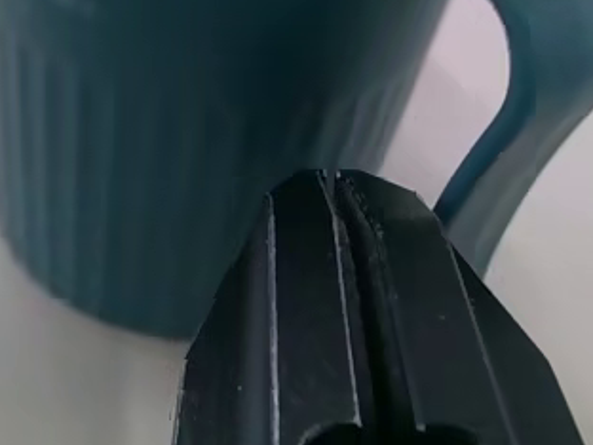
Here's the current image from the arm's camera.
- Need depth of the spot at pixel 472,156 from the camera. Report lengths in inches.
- about 3.6 in
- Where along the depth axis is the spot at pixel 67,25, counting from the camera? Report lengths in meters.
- about 0.092 m
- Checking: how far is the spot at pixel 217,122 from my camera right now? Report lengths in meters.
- about 0.098 m
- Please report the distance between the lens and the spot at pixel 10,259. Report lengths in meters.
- about 0.142 m
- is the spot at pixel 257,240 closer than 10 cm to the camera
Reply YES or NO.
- YES
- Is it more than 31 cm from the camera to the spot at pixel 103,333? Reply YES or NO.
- NO
